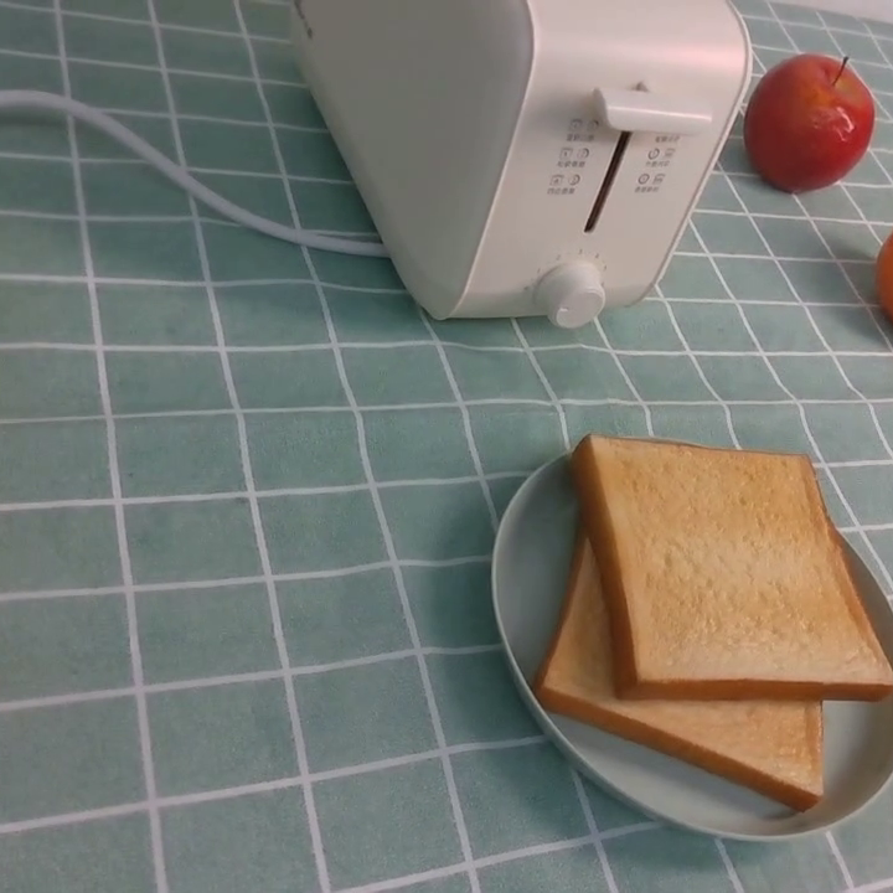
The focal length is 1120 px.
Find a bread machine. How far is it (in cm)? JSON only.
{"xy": [527, 115], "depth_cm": 43.0}
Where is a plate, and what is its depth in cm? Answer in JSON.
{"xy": [676, 791], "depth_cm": 40.8}
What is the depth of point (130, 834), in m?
0.333
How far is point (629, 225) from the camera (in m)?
0.499
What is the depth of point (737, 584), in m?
0.445
